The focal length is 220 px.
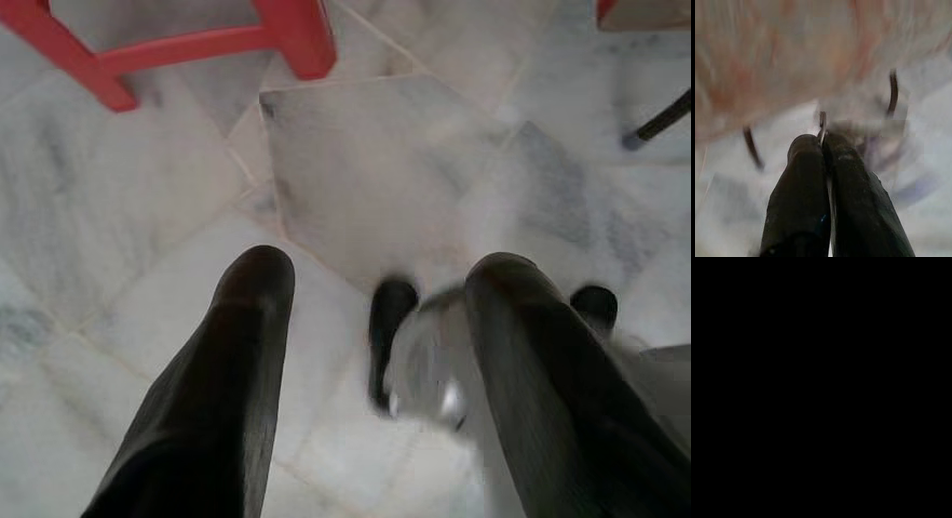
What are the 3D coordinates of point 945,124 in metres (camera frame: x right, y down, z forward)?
(0.433, -0.016, 0.788)

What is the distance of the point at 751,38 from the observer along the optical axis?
25.3 cm

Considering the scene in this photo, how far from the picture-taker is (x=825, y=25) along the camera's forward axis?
0.946 ft

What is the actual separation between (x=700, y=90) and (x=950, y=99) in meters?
0.830

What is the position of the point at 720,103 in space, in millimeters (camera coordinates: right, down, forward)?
(-172, -42, 347)

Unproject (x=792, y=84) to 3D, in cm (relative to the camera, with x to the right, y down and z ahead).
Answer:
(-5.6, -8.0, 38.8)

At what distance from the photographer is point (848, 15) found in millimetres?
289

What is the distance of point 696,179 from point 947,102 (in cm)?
92.2

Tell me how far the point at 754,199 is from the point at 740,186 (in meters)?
0.063

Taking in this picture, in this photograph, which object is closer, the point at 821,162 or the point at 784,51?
the point at 821,162

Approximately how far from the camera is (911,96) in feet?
2.640

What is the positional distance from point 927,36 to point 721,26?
394 mm

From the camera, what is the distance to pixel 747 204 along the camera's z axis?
2.175 ft

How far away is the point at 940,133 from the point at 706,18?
786 mm

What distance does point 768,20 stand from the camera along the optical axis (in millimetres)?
240

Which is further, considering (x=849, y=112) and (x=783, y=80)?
(x=849, y=112)

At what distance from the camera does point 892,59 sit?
0.467m

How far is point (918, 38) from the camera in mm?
434

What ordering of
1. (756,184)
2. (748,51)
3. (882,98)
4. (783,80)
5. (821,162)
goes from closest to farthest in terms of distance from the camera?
(821,162)
(748,51)
(783,80)
(756,184)
(882,98)

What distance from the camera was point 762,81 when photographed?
34.2cm

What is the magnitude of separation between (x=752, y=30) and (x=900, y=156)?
2.066 ft

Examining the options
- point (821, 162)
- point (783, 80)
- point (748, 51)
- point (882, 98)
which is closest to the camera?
point (821, 162)

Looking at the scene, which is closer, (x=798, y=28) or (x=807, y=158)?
(x=807, y=158)
